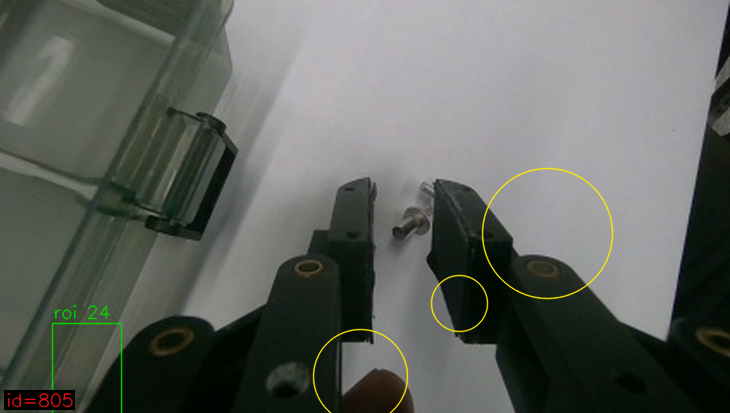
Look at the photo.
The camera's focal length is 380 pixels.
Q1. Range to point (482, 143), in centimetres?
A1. roughly 12.9 cm

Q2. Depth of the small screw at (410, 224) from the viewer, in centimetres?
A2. roughly 11.6 cm

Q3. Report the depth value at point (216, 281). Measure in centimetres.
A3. roughly 10.4 cm

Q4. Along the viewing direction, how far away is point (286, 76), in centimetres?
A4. roughly 11.6 cm

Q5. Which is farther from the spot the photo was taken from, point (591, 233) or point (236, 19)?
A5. point (591, 233)

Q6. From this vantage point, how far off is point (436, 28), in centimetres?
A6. roughly 12.9 cm

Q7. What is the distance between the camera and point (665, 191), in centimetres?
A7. roughly 14.6 cm

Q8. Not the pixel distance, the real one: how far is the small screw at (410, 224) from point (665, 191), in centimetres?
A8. roughly 10.9 cm

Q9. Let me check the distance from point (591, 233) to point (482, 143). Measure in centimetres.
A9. roughly 5.3 cm

